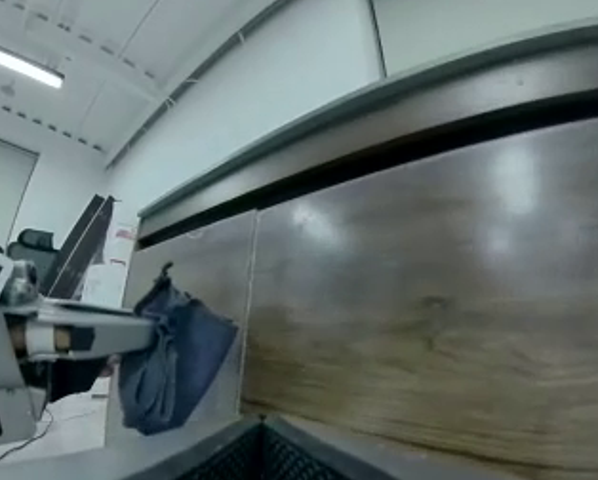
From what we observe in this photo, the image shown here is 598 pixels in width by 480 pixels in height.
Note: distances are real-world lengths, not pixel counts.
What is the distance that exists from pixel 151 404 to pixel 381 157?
28.7 cm

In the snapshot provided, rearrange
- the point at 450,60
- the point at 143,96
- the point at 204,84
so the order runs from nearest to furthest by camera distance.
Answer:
the point at 450,60 → the point at 204,84 → the point at 143,96

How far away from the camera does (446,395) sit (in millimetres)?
150

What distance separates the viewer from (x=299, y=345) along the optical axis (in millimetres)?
229

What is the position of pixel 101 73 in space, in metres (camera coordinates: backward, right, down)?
(-2.116, -1.750, -1.590)

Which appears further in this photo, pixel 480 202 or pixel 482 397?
pixel 480 202

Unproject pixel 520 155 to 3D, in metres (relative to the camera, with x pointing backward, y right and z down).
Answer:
(-0.169, 0.150, -0.060)

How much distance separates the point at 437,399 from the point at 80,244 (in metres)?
2.881

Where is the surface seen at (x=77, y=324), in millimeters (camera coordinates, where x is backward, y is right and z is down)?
(-165, -160, 58)

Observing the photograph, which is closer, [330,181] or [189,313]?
[189,313]

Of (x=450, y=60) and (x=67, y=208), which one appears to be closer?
(x=450, y=60)

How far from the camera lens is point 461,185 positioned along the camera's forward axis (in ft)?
0.622

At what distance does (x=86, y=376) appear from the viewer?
0.636 feet

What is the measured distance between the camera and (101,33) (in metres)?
1.914

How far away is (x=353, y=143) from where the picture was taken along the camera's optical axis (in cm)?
26.4

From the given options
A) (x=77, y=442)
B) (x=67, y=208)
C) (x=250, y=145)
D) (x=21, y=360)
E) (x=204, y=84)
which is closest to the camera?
(x=21, y=360)

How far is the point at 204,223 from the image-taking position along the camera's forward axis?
41.6 centimetres

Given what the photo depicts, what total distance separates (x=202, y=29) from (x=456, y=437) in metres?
2.783

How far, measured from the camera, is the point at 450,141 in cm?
21.6

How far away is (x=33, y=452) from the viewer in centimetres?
56.1

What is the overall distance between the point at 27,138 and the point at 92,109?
1.020 meters

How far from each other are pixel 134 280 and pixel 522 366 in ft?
1.919

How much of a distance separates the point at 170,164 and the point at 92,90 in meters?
1.659
